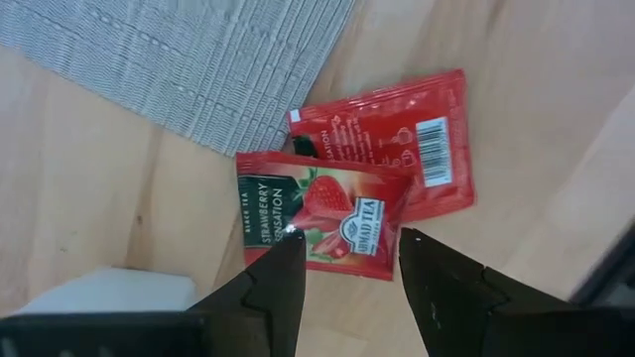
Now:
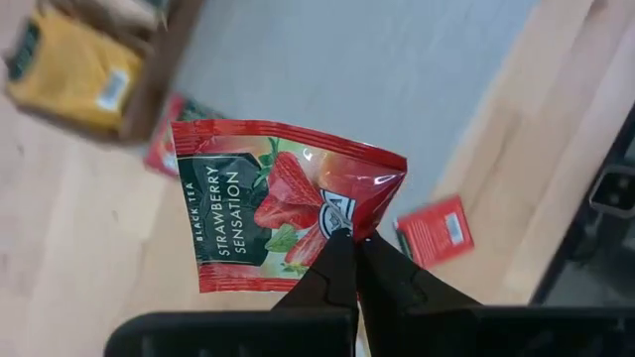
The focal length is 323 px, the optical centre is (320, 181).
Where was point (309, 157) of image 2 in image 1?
moved
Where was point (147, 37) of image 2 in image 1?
out of view
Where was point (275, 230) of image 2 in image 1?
moved
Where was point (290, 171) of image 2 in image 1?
moved
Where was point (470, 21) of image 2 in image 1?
out of view
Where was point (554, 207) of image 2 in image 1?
out of view
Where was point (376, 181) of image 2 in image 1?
moved
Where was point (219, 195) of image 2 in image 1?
moved
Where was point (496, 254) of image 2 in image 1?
[547, 141]
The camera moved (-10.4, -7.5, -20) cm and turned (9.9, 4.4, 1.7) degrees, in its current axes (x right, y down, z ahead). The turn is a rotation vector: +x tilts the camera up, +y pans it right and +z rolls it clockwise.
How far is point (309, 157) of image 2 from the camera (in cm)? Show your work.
In image 1: it moved, so can't triangulate
Depth ≈ 10.3 cm
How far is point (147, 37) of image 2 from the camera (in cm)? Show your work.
In image 1: out of view, so can't triangulate
Depth ≈ 24.7 cm
